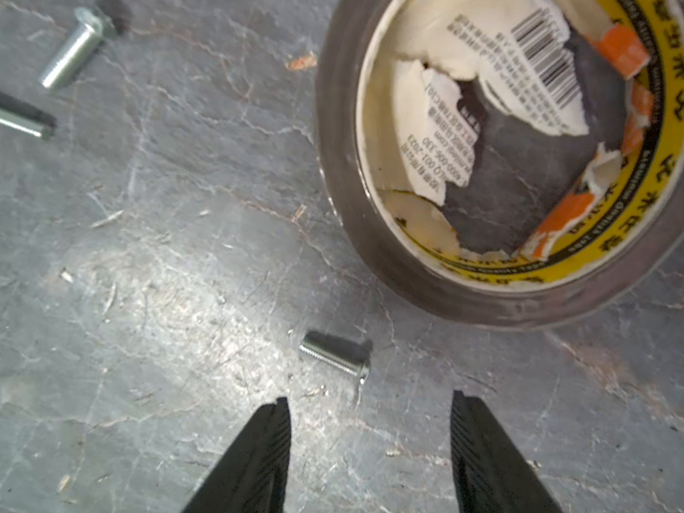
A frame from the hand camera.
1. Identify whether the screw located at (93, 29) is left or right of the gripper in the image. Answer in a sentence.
To line up with the screw located at (93, 29), the gripper must shift left.
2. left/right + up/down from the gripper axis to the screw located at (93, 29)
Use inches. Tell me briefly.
You'd move 2.8 in left and 3.3 in up.
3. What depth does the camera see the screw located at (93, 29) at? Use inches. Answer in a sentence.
Seen from the camera, the screw located at (93, 29) lies at a depth of 3.9 in.
